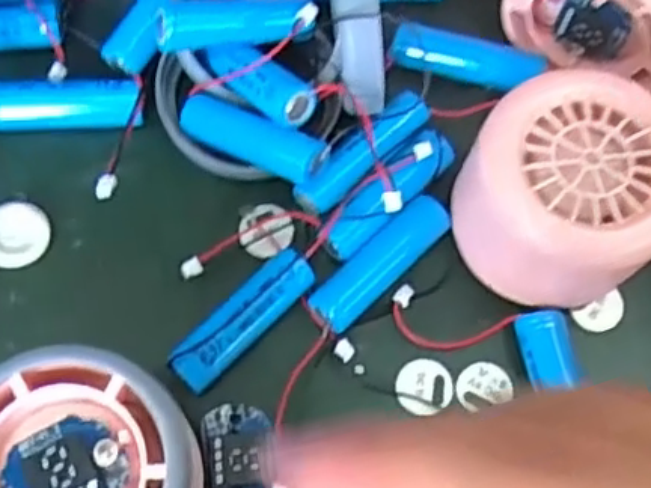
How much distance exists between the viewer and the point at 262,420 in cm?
24.8

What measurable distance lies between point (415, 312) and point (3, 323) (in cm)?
12.4

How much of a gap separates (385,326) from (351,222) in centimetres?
3.3

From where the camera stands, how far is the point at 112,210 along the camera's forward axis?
269 millimetres

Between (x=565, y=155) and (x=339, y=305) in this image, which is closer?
(x=565, y=155)

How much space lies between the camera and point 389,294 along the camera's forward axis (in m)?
0.262

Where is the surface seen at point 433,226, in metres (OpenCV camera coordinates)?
(0.033, -0.005, 0.264)

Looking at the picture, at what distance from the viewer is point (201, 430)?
244 mm

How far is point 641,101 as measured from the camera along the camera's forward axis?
9.29 inches

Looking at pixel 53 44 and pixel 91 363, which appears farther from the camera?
pixel 53 44

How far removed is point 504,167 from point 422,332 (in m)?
0.060

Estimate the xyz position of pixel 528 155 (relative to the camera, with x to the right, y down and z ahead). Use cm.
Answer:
(5.4, -2.3, 23.1)

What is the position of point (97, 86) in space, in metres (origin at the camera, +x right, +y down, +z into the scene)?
(-0.072, -0.049, 0.270)

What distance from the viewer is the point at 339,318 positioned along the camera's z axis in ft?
0.842

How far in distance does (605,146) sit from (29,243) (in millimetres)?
170

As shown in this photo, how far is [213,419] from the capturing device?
24.6 centimetres

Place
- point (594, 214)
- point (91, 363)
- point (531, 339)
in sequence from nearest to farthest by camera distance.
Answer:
point (91, 363), point (594, 214), point (531, 339)

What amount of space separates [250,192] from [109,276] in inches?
2.03

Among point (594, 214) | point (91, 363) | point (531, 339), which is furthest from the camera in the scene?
point (531, 339)

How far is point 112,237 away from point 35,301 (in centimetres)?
3.0

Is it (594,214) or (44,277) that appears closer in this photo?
(594,214)

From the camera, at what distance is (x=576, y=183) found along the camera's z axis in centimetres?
22.7

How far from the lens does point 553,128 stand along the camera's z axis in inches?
9.11
